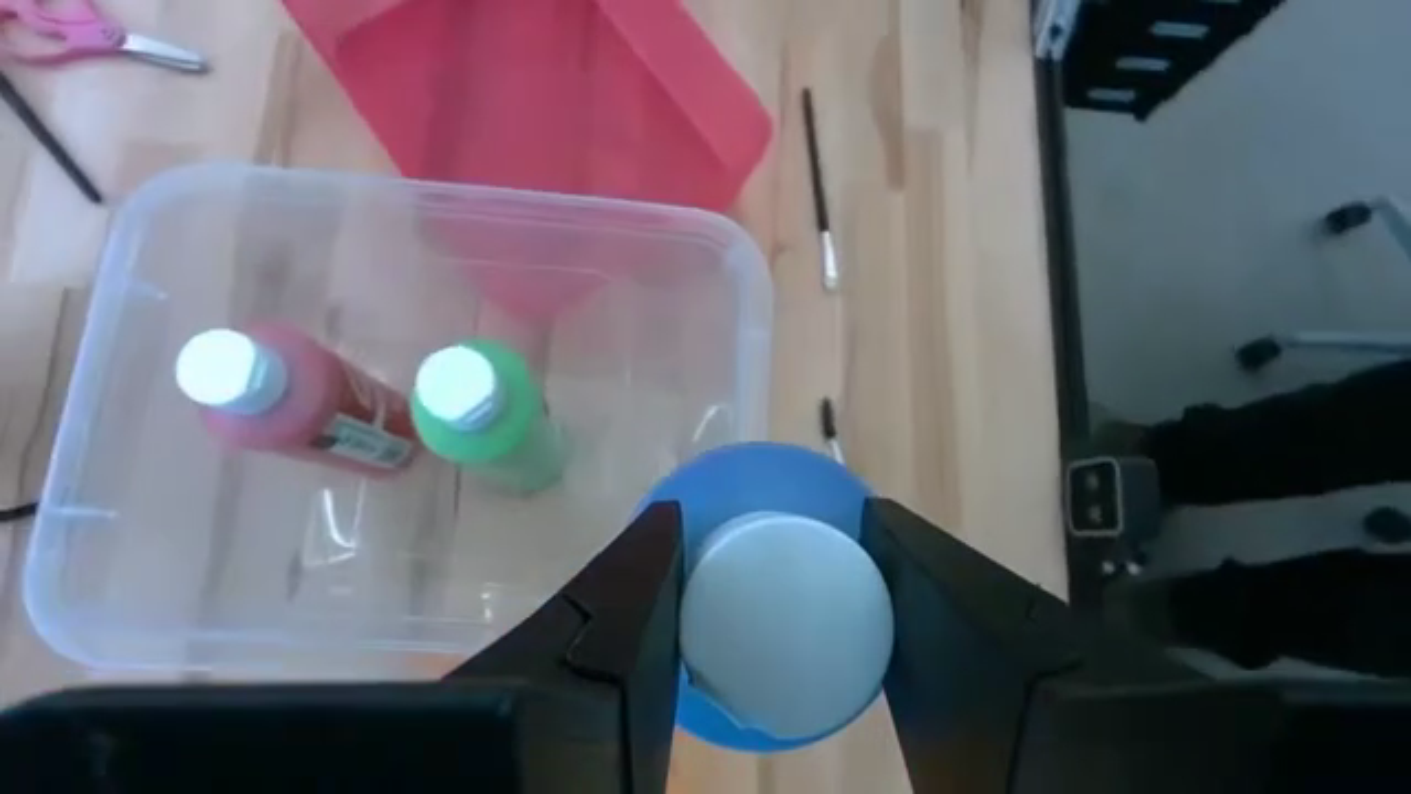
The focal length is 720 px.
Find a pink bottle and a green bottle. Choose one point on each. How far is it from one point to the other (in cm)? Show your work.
Pink bottle: at (292, 404), depth ~ 26.7 cm
Green bottle: at (481, 420), depth ~ 26.1 cm
Gap across the image ~ 7.4 cm
Depth gap = 26.7 - 26.1 = 0.6 cm
Total distance = sqrt(gap across the image**2 + depth gap**2) = sqrt(7.4**2 + 0.6**2) = 7.4 cm
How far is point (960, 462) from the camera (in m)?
0.44
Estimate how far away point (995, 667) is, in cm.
6.5
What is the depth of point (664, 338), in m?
0.44
